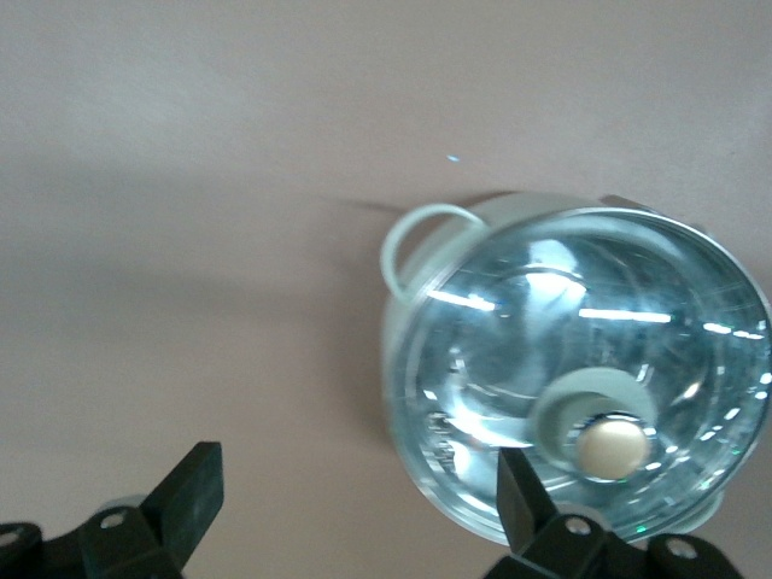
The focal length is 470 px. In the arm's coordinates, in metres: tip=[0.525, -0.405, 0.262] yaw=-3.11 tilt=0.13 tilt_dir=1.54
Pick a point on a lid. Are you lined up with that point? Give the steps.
Lid: pixel (594, 340)
Where the gripper would land: (380, 299)
Error right in the image ≈ 0.164 m
Error up in the image ≈ -0.018 m
Image right, in the arm's axes = (cos(yaw), sin(yaw)) = (cos(-3.11), sin(-3.11)) = (-1.000, -0.032)
Image up, in the arm's axes = (-sin(yaw), cos(yaw)) = (0.032, -1.000)
Move = error right * image right + error up * image up = 0.164 * (-1.000, -0.032) + (-0.018) * (0.032, -1.000) = (-0.165, 0.013) m
Target = tip + move = (0.525, -0.405) + (-0.165, 0.013) = (0.360, -0.392) m
Length of the move = sqrt((-0.165)^2 + 0.013^2) = 0.166 m
Lined up (within 0.02 m)? 0.166 >= 0.02, so no
